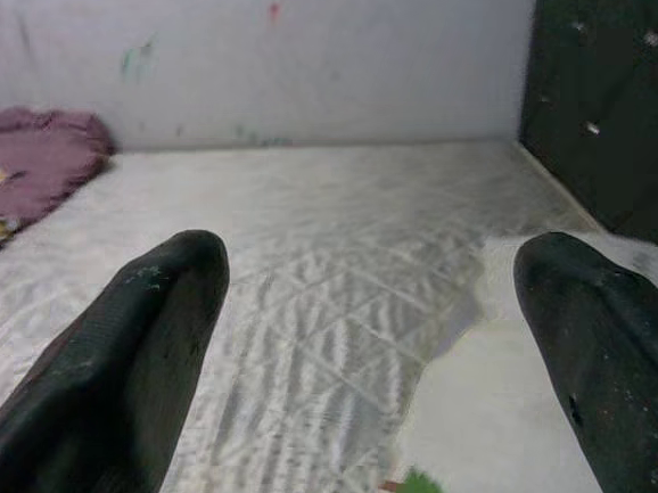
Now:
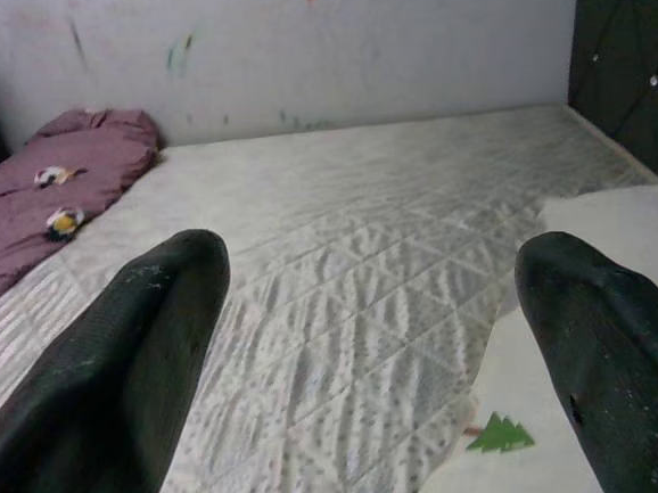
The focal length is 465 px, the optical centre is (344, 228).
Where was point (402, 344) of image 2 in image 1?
[337, 380]
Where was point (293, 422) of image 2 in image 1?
[217, 462]
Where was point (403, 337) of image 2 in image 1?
[338, 372]
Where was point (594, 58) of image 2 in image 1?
[543, 99]
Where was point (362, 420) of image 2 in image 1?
[289, 461]
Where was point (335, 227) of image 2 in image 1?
[281, 251]
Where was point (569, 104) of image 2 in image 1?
[519, 140]
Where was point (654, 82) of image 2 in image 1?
[595, 130]
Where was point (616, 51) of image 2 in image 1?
[562, 96]
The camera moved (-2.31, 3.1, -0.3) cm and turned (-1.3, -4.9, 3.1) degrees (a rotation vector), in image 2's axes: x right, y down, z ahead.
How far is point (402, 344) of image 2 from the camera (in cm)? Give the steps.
In image 1: (337, 380)
Lens distortion: small
Without the rotation = (337, 380) rotated by (1.3, 4.9, -3.1) degrees = (385, 368)
Parallax in y = 368 - 344 = 24 px
Pixels from centre = 368 - 228 = 140 px
Depth = (focal length * move down - pixels from centre * move ahead) / parallax = (465 * 3.1 - 140 * (-0.3)) / 24 = (1441.5 - (-42)) / 24 = 1483.5 / 24 = 61.8 cm
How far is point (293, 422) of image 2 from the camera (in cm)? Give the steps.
In image 1: (217, 462)
Lens distortion: small
Without the rotation = (217, 462) rotated by (1.3, 4.9, -3.1) degrees = (272, 450)
Parallax in y = 450 - 422 = 28 px
Pixels from centre = 450 - 228 = 222 px
Depth = (focal length * move down - pixels from centre * move ahead) / parallax = (465 * 3.1 - 222 * (-0.3)) / 28 = (1441.5 - (-66.6)) / 28 = 1508.1 / 28 = 53.9 cm
